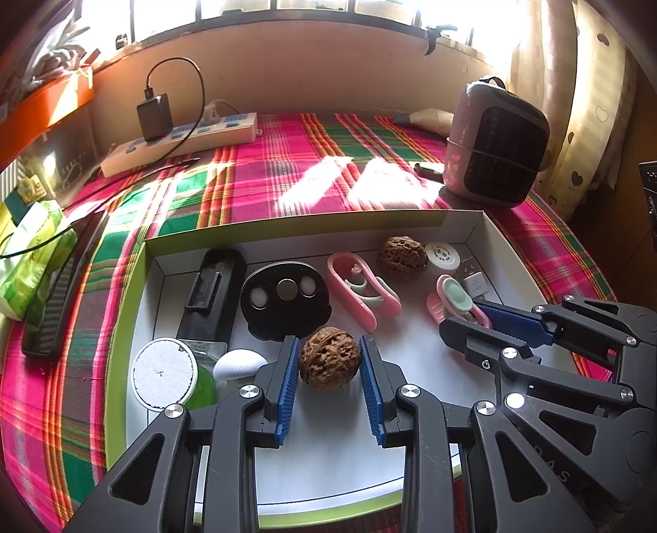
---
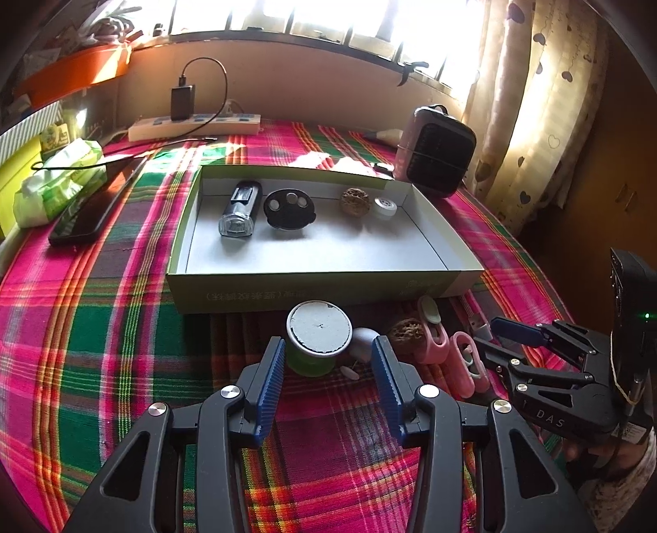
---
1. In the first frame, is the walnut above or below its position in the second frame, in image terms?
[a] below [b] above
[a]
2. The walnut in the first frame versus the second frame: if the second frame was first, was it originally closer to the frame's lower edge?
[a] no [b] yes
[a]
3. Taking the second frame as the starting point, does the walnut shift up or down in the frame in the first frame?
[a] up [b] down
[b]
